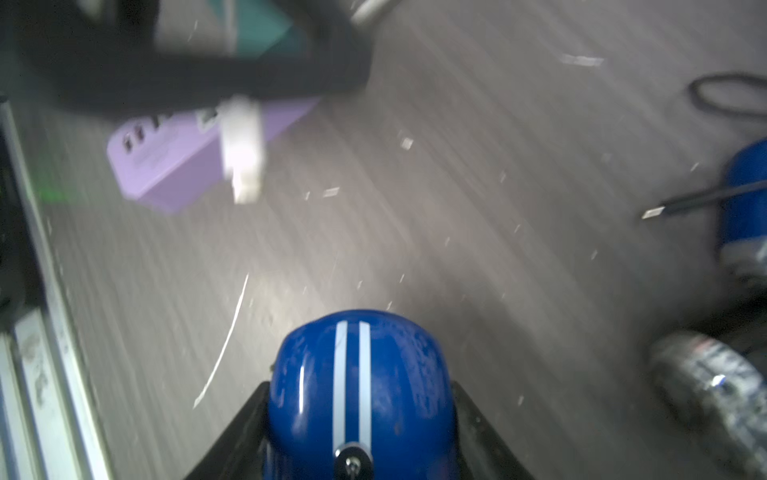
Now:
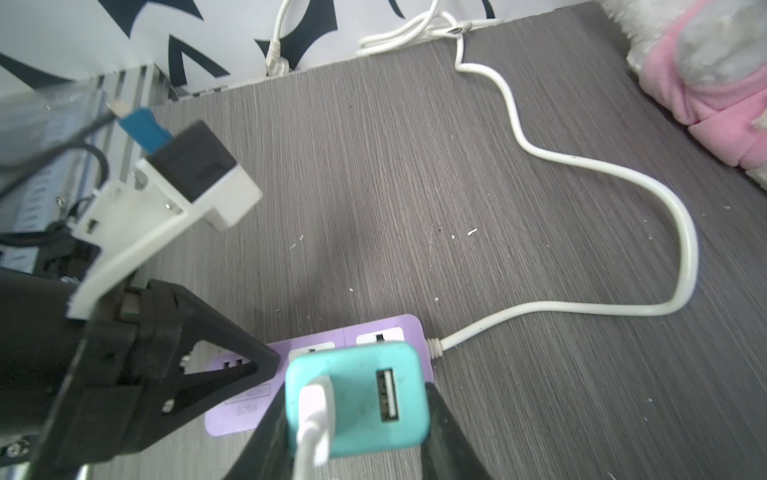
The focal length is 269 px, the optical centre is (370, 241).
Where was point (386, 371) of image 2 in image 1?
moved
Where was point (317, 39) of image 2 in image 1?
out of view
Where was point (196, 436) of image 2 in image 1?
[155, 236]
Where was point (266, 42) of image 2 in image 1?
out of view
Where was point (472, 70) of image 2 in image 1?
out of view
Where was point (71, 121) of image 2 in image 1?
out of view
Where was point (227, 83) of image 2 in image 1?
out of view
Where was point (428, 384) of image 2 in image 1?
moved
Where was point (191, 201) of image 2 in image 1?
moved
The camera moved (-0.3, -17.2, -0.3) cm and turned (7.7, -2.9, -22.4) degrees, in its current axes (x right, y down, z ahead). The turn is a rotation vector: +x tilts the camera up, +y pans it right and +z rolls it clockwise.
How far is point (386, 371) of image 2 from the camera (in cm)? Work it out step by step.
In image 1: it moved, so can't triangulate
Depth ≈ 7.4 cm
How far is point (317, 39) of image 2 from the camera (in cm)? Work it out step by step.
In image 1: out of view, so can't triangulate
Depth ≈ 37.5 cm
